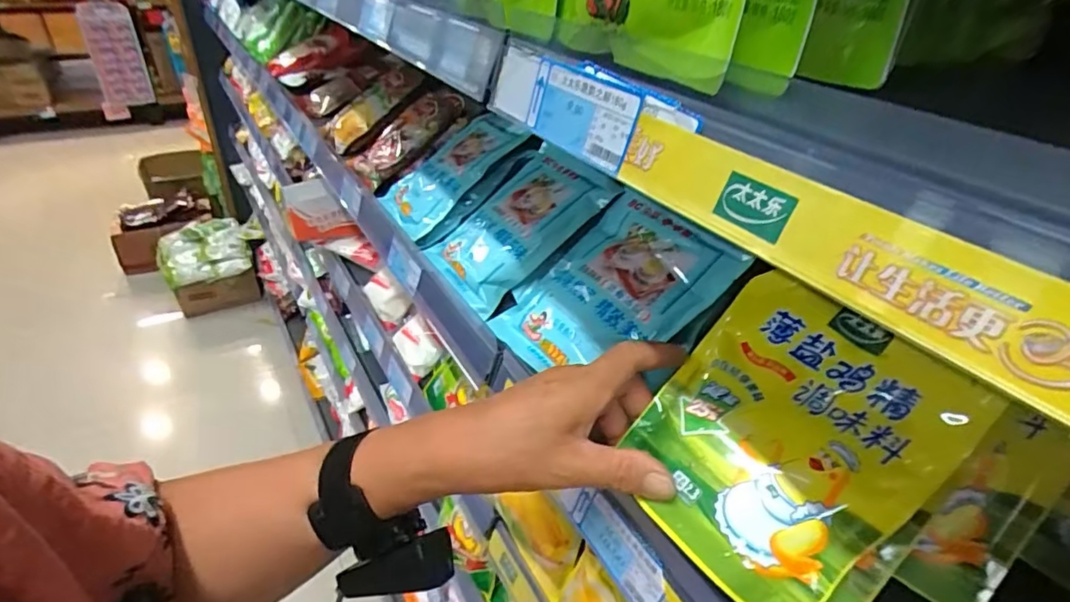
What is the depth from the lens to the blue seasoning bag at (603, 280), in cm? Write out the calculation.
Edges: (536, 371), (698, 226)
Real size across the view ≈ 18.3 cm
Size in the image = √((698 − 536)² + (371 − 226)²) = 217 px
Focal length ≈ 560 px
Depth = focal length × real size ÷ size in the image = 560 × 18.3 ÷ 217 = 47.2 cm
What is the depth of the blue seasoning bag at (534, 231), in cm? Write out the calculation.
Edges: (455, 290), (586, 164)
Real size across the view ≈ 18.4 cm
Size in the image = √((586 − 455)² + (290 − 164)²) = 182 px
Depth = focal length × real size ÷ size in the image = 560 × 18.4 ÷ 182 = 56.6 cm
